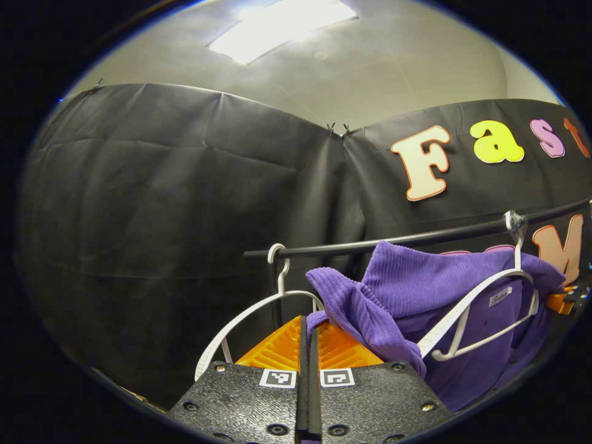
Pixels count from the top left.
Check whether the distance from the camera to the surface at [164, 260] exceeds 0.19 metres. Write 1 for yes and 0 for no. 1
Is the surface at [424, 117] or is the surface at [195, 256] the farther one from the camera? the surface at [424, 117]
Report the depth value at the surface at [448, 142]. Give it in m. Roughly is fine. 0.55 metres
